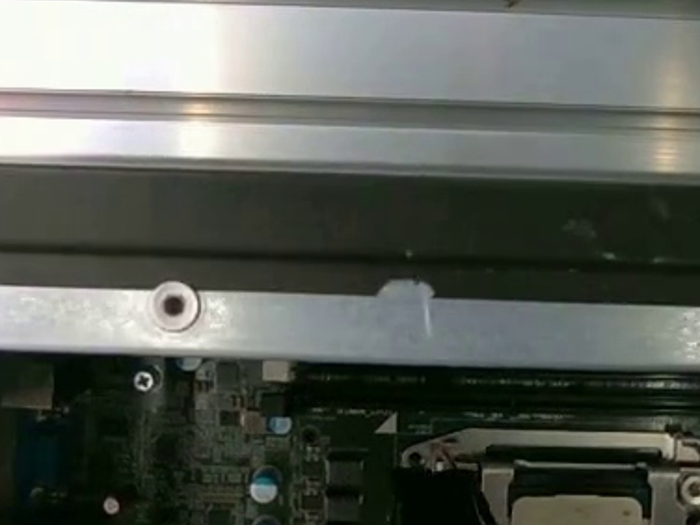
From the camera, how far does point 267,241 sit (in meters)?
0.073

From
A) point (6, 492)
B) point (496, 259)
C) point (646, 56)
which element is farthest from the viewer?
point (646, 56)

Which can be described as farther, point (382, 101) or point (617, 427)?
point (382, 101)

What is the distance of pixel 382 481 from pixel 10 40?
0.615ft

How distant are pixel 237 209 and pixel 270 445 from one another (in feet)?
0.541

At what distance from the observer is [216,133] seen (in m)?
0.247

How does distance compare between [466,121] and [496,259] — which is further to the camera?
[466,121]

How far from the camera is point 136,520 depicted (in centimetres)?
22.8

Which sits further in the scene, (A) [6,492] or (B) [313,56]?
(B) [313,56]

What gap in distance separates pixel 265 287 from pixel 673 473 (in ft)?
0.607

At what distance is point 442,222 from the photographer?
72 mm

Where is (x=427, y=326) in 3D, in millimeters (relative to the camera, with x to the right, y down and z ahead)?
(8, 6, 74)

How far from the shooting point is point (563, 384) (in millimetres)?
220

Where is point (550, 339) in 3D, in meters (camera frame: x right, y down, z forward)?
(0.020, 0.008, 0.073)

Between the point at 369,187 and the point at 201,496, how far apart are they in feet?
0.587

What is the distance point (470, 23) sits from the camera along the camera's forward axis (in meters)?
0.245

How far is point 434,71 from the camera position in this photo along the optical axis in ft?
0.803

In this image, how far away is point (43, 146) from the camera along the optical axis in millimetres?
248

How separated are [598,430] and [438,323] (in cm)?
16.7

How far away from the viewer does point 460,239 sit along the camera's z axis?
0.236 feet

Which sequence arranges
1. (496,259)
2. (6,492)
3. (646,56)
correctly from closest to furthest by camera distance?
(496,259) < (6,492) < (646,56)

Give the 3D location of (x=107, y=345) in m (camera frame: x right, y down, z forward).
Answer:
(-0.024, 0.008, 0.075)

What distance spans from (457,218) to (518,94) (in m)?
0.186
